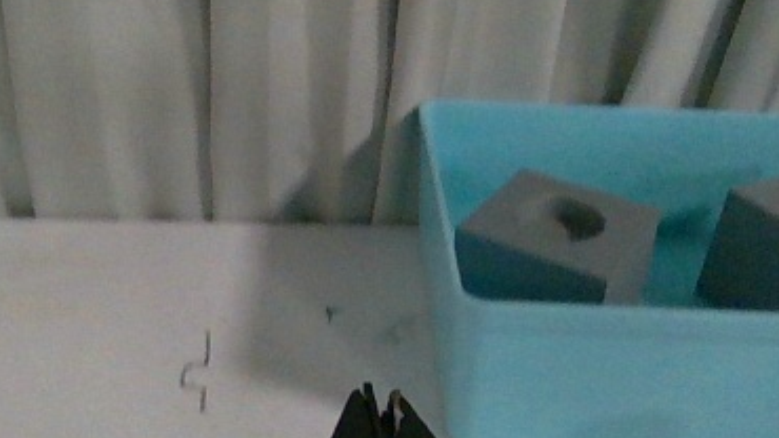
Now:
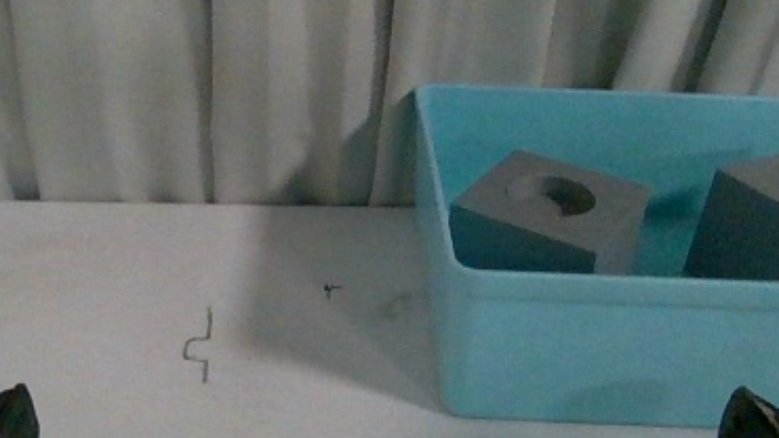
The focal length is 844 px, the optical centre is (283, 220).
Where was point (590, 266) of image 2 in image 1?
[600, 293]
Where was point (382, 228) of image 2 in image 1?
[384, 247]
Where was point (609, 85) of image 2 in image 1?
[618, 101]
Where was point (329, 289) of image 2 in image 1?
[331, 312]
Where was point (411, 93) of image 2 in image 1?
[415, 110]
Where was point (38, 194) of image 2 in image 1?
[33, 211]
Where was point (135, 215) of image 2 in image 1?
[132, 235]
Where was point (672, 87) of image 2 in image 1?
[683, 103]
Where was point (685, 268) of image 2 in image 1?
[696, 292]
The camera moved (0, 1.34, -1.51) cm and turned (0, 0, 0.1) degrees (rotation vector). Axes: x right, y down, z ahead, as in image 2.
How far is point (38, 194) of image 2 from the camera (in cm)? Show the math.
Match in image 1: (33, 211)
Lens distortion: small
Without the rotation = (33, 211) rotated by (0, 0, -0.1) degrees = (33, 211)
Shift in y = 211 − 194 = 17 px
Pixels from centre = 211 − 220 = -9 px
Depth = (focal length × move down − pixels from centre × move ahead) / shift = (844 × 1.34 − (-9) × (-1.51)) / 17 = (1130.96 − 13.59) / 17 = 1117.37 / 17 = 65.7 cm
